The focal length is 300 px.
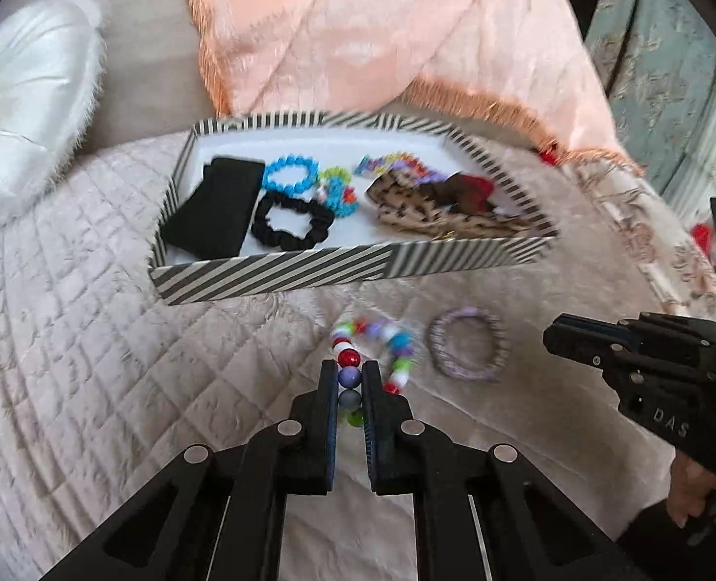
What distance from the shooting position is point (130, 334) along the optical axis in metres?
0.150

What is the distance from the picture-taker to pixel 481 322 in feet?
0.659

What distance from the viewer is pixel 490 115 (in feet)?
1.391

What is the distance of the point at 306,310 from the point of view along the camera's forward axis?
0.183m

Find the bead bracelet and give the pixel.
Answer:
(391, 344)

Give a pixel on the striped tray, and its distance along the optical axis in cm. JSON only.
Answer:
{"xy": [273, 273], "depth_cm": 17.0}

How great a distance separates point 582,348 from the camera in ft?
0.412

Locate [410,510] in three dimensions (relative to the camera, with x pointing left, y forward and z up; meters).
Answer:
(-0.027, 0.117, -0.106)

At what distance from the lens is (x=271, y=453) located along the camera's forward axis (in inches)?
2.59

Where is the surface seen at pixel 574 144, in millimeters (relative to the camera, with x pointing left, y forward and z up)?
(-499, 505, 340)

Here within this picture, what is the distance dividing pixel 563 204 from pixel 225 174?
449 mm

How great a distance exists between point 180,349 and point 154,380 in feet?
0.082

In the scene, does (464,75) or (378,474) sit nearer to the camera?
(378,474)

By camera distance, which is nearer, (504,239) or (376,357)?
(376,357)

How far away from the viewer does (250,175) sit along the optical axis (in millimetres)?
214

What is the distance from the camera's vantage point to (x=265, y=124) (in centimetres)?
29.3

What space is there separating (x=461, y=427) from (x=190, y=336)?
0.542ft

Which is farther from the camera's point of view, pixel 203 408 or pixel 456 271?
pixel 456 271

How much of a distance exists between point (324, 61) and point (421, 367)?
40.5cm
